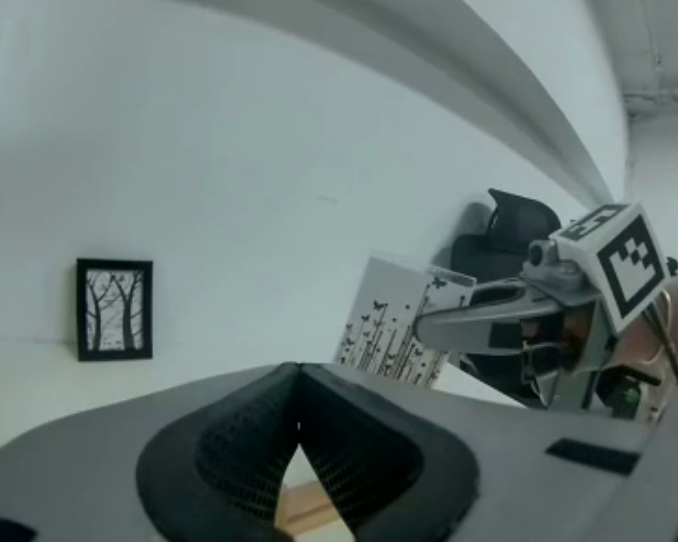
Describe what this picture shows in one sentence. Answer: A wrist camera looks past dark gripper fingers at a white wall with a small framed picture on the left, and on the right another gripper with a black-and-white marker cube by a clear sheet printed with butterflies.
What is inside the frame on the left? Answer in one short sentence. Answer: A picture of bare trees is in the frame.
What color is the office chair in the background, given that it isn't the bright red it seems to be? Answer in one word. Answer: Black
Distance from camera: which is greater, the spot at pixel (x=459, y=90) or the spot at pixel (x=200, y=352)? Answer: the spot at pixel (x=459, y=90)
